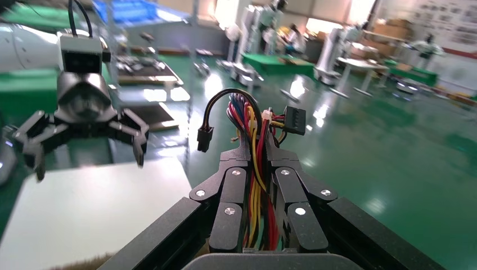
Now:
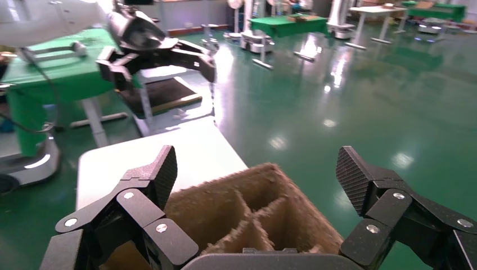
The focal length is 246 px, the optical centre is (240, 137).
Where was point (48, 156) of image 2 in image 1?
[1, 163]
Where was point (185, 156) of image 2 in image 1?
[140, 192]
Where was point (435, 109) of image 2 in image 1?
[405, 165]
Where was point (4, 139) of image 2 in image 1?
out of view
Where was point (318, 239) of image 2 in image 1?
out of view
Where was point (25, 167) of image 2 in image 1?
out of view
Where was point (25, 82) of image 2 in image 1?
out of view
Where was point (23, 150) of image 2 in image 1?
out of view
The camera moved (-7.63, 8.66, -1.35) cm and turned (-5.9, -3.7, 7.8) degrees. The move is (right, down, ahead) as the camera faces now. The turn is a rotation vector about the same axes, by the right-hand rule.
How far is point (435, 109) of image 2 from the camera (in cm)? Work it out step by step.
In image 1: (405, 165)
Lens distortion: small
With the camera's turn undone = (405, 165) rotated by (5.9, 3.7, -7.8) degrees = (429, 116)
Parallax in y = 116 - 109 = 7 px, too small to triangulate
Depth ≈ 274.1 cm
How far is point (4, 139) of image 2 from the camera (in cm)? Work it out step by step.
In image 1: out of view, so can't triangulate
Depth ≈ 168.0 cm
